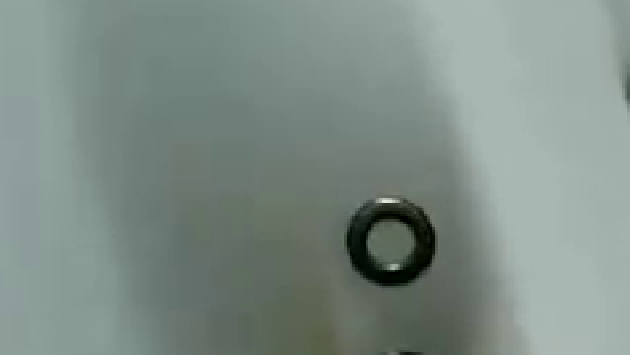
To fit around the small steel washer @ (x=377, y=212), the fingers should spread 2 centimeters.
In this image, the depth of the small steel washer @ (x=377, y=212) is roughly 12 centimeters.
